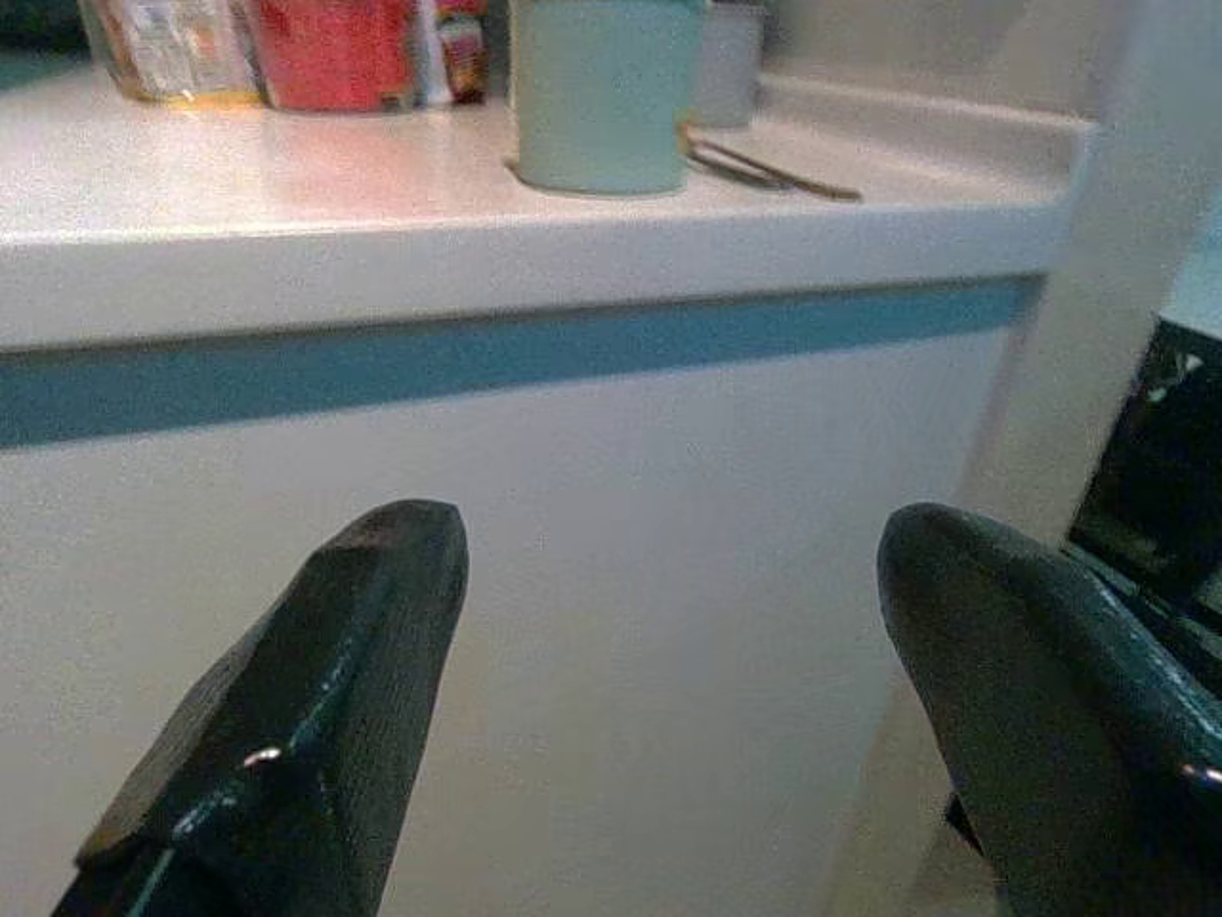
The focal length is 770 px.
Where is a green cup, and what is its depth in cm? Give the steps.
Location: (602, 98)
Opposite edges: (514, 98), (690, 98)
Apparent span = 690 − 514 = 176 px
True span ≈ 7.9 cm
Distance from the camera = focal length × true span ÷ apparent span = 770 × 7.9 ÷ 176 = 34.6 cm
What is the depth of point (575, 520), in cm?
39.5
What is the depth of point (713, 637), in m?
0.486
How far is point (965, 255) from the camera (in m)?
0.379
